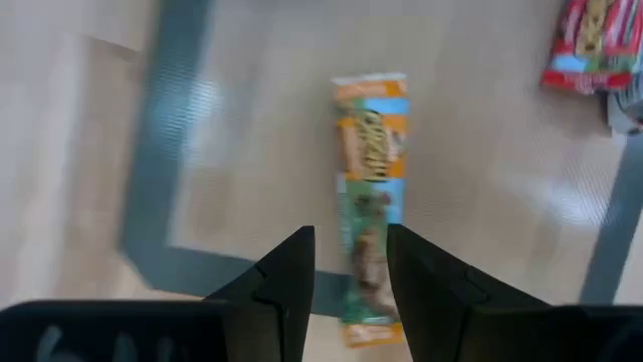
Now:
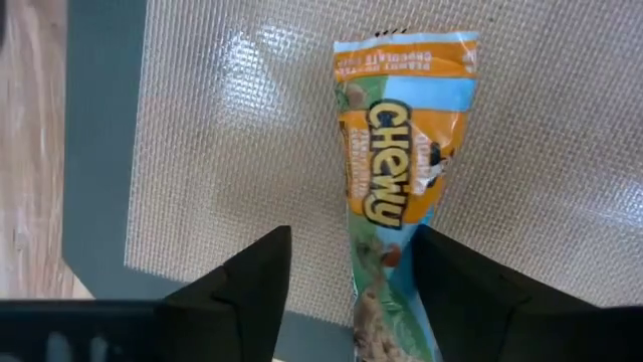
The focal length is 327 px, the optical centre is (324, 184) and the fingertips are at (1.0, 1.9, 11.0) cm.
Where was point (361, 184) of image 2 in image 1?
[357, 161]
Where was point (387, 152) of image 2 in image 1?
[372, 139]
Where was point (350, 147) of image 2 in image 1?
[347, 140]
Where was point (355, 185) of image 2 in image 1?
[353, 163]
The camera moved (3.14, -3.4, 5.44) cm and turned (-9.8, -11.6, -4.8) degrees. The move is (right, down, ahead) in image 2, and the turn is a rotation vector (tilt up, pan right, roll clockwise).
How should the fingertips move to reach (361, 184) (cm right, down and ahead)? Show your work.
In image 1: (357, 161)
Lens distortion: small
Corrected for the turn = (357, 161) rotated by (9.8, 11.6, 4.8) degrees = (433, 107)
Shift in y = 107 - 184 = -77 px
Pixels from centre = 107 - 184 = -77 px
Depth = (focal length × move down - pixels from centre × move ahead) / shift = (327 × (-3.4) - (-77) × 5.44) / (-77) = (-1111.8 - (-418.88)) / (-77) = -692.92 / (-77) = 9.0 cm
Right of the camera = (x - centre x) × depth / focal length = (361 - 324) × 9.0 / 327 = 1.0 cm
Down from the camera = (y - centre y) × depth / focal length = (184 - 184) × 9.0 / 327 = 0.0 cm
Offset = (right, down, depth) - fingertips = (1.0, 0.0, 9.0) - (1.0, 1.9, 11.0) = (0.0, -1.9, -2.0) cm
Between the fingers? no
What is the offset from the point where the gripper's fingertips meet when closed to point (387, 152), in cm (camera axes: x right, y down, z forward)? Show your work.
In image 1: (372, 139)
Lens distortion: small
Corrected for the turn = (372, 139) rotated by (9.8, 11.6, 4.8) degrees = (453, 83)
Shift in y = 83 - 152 = -69 px
Pixels from centre = 83 - 184 = -101 px
Depth = (focal length × move down - pixels from centre × move ahead) / shift = (327 × (-3.4) - (-101) × 5.44) / (-69) = (-1111.8 - (-549.44)) / (-69) = -562.36 / (-69) = 8.2 cm
Right of the camera = (x - centre x) × depth / focal length = (387 - 324) × 8.2 / 327 = 1.6 cm
Down from the camera = (y - centre y) × depth / focal length = (152 - 184) × 8.2 / 327 = -0.8 cm
Offset = (right, down, depth) - fingertips = (1.6, -0.8, 8.2) - (1.0, 1.9, 11.0) = (0.6, -2.7, -2.8) cm
Between the fingers? no
